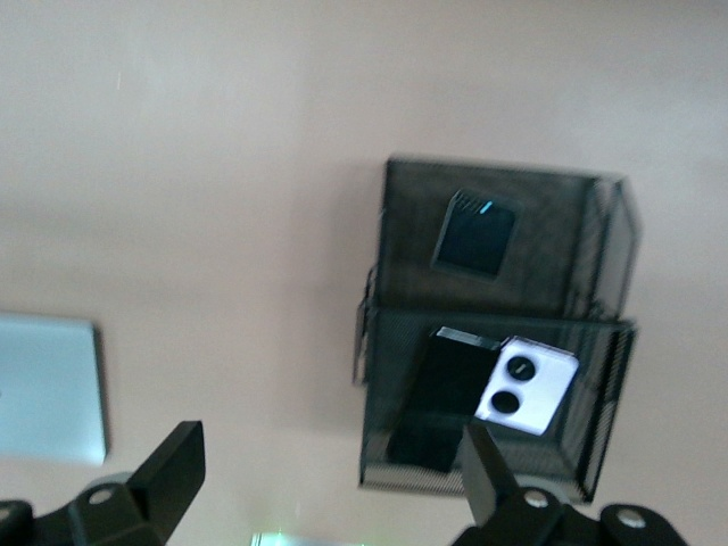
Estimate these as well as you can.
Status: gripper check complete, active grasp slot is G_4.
Q: Who's closer to the camera, pixel (173,399) or pixel (548,187)?
A: pixel (548,187)
Q: What's the range from the camera to pixel (388,410)? Report lengths in cm.
A: approx. 59.5 centimetres
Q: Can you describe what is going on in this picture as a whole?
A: A pale surface holds two dark mesh containers set next to each other, with a few flat items in them, including a black one and a white one with two dark circles. A light bluish-silver flat object with rounded corners sits off to the left. Black gripper parts with screws reach in from the bottom edge.
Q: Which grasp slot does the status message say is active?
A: The active grasp slot is G_4.
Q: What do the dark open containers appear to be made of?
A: Metal mesh
Q: Depth estimate for the basket @ (499,171), please. Report lengths in cm.
A: approx. 51.6 centimetres
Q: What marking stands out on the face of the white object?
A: Two black circles
